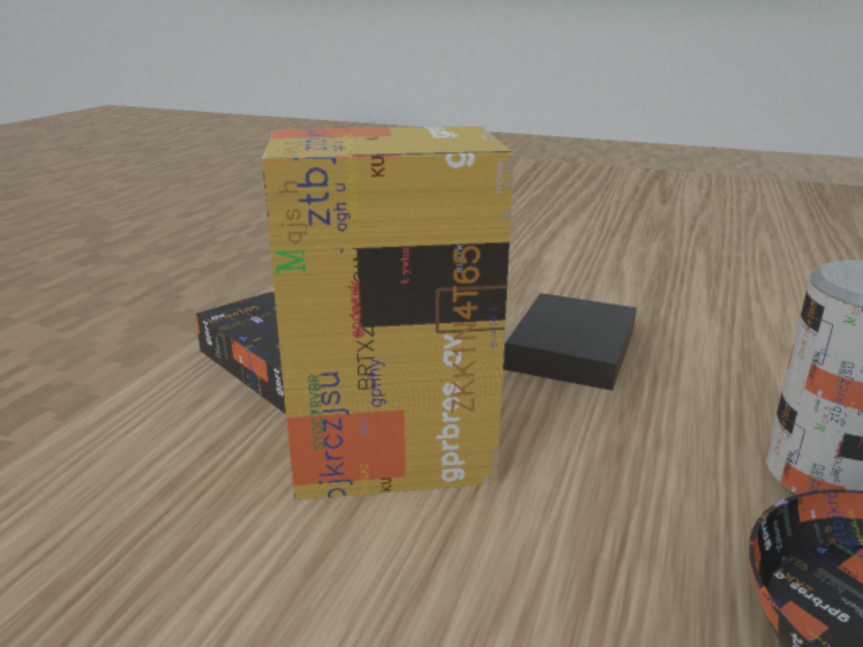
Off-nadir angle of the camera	65 deg
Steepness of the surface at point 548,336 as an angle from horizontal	0 deg
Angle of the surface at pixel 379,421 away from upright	0 deg
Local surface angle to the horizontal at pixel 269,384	90 deg
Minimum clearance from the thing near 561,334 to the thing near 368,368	6.7 centimeters
